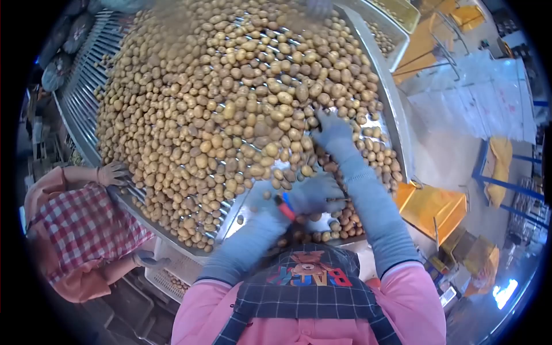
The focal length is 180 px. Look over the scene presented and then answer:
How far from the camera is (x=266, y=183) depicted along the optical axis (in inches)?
19.83

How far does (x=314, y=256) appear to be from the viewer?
336mm

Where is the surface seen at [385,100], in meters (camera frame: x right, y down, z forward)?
(0.300, -0.202, 0.453)

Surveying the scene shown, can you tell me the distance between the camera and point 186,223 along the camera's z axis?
0.489 m

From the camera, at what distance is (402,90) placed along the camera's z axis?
1325mm

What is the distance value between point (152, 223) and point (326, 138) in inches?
25.82

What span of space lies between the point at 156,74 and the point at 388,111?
2.415 ft

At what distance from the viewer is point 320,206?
15.34 inches

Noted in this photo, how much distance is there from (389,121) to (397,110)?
0.151 feet

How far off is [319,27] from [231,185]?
553 mm

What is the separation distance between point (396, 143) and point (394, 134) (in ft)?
0.104

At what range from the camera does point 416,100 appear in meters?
1.254

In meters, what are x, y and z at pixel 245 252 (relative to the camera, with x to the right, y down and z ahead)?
(-0.087, 0.183, 0.337)

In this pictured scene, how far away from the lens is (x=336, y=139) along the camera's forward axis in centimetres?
38.3

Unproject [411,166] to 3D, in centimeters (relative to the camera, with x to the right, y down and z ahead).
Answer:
(42.5, 0.0, 49.6)

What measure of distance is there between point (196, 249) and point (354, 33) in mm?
894

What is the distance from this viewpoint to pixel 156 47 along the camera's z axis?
34.8 centimetres

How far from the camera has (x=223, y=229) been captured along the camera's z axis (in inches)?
21.26
